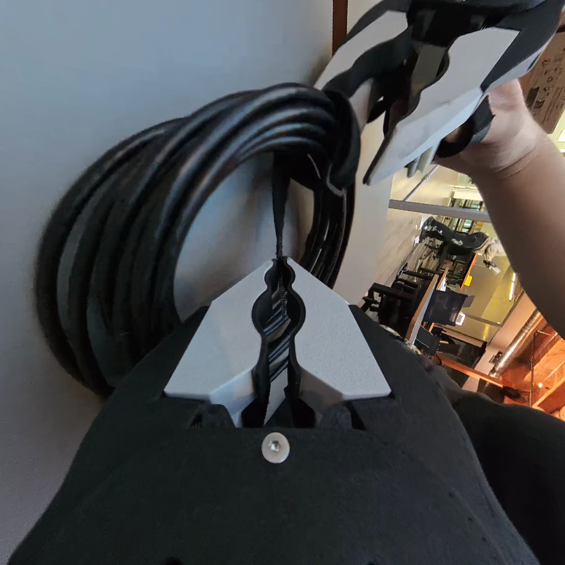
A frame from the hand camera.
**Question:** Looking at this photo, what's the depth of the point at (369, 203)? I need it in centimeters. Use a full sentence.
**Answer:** The estimated depth of the point at (369, 203) from the camera is 30.7 cm.

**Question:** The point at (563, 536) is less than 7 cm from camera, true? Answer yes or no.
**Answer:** No

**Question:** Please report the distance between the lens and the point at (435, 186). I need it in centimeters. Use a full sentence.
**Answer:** The estimated depth of the point at (435, 186) from the camera is 420.8 cm.

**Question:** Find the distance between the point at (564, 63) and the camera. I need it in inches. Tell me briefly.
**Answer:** The depth of the point at (564, 63) is 30.5 in.

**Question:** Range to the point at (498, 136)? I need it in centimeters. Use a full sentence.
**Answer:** From the viewpoint of this photo, the point at (498, 136) is 18.8 cm away.

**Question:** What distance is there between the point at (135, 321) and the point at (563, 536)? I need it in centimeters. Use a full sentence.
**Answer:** The direct distance between the point at (135, 321) and the point at (563, 536) works out to 31.5 cm.

